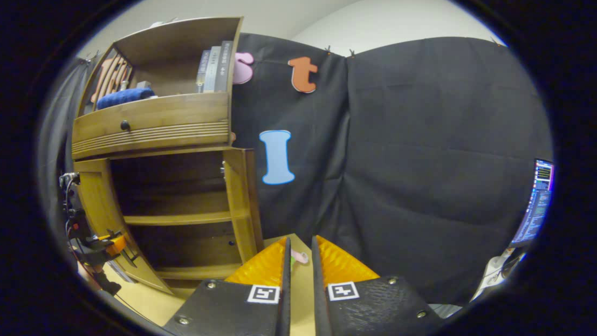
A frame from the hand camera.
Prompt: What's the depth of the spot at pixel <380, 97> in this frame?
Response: I'd estimate 83.3cm.

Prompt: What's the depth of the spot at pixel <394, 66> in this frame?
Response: I'd estimate 71.6cm.

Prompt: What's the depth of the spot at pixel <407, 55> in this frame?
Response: I'd estimate 62.3cm.

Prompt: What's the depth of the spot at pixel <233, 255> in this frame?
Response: I'd estimate 61.2cm.

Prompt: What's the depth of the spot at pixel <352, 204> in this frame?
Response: I'd estimate 101.6cm.

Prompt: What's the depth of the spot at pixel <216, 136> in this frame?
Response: I'd estimate 38.3cm.

